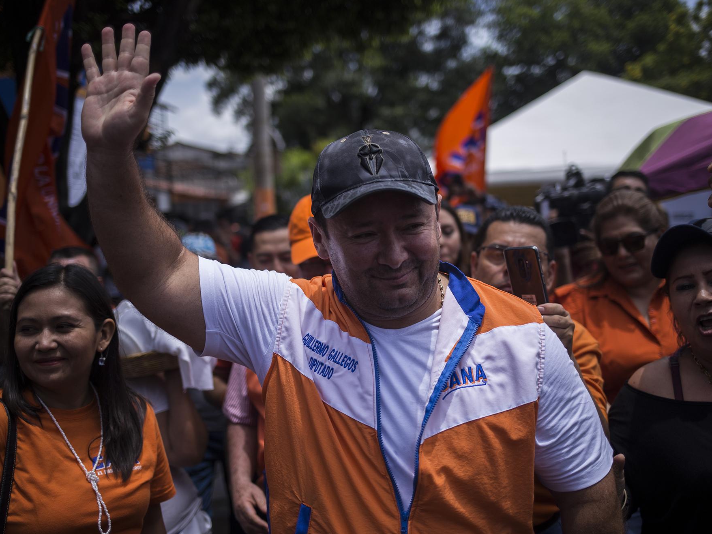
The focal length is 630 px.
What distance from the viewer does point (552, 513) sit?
2.20 m

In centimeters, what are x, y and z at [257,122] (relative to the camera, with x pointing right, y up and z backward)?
(-194, 286, -1258)

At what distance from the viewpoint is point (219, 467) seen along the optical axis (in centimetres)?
640

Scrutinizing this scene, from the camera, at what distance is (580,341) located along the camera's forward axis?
2.46m

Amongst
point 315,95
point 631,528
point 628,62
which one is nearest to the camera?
point 631,528

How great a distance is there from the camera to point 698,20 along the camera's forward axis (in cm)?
738

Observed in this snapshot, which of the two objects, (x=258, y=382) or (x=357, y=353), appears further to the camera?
(x=258, y=382)

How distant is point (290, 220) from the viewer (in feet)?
11.3

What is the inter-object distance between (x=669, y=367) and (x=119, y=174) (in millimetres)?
2022

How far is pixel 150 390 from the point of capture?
3.00 m

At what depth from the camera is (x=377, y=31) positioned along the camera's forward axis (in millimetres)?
8086

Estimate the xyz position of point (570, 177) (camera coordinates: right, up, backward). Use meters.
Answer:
(1.65, 0.69, -4.86)

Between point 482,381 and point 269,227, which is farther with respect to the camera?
point 269,227

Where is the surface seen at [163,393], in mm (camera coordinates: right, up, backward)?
(-909, -595, -3011)

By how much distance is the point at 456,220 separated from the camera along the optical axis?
3910mm

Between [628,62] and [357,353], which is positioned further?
[628,62]

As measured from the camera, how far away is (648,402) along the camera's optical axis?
2.31m

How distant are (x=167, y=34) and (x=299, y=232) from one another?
304 centimetres

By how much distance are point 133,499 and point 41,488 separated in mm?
321

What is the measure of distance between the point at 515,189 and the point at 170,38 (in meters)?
6.10

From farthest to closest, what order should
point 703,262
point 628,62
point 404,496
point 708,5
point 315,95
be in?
point 315,95 > point 628,62 > point 708,5 > point 703,262 > point 404,496

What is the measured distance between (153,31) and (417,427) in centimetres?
532

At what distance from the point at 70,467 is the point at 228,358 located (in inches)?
35.0
